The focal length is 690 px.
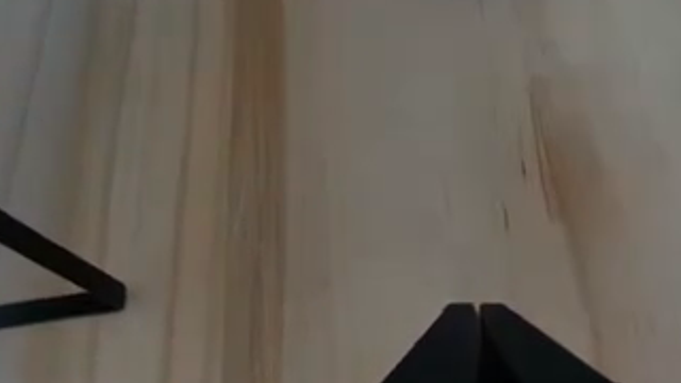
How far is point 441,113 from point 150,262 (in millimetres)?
141

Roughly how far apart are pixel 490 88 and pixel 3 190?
242 mm

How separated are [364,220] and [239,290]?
0.058 meters

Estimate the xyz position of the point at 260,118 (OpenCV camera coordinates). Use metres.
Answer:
(-0.036, -0.034, 0.328)

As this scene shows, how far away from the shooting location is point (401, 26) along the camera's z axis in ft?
1.074

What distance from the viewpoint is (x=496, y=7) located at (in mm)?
315

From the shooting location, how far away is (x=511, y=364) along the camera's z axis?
0.078 meters

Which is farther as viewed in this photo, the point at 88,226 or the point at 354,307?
the point at 88,226

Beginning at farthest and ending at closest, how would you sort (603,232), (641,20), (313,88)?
(313,88), (641,20), (603,232)

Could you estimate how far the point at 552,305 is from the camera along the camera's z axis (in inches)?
9.44

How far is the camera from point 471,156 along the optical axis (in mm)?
281

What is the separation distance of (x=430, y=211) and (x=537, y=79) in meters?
0.075

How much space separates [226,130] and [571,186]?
160 millimetres

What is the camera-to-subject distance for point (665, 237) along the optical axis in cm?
23.8

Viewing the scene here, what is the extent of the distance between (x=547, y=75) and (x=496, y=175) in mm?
52

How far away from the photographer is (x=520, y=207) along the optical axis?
0.263m

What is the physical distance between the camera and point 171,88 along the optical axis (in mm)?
356

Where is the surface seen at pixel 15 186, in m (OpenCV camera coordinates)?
(-0.157, -0.002, 0.358)

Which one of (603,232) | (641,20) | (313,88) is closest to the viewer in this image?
(603,232)

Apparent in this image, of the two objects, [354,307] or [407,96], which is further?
[407,96]

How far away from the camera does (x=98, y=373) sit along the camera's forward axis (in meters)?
0.290

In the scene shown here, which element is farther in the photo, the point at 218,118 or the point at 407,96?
the point at 218,118

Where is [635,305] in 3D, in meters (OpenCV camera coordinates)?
(0.103, 0.040, 0.230)
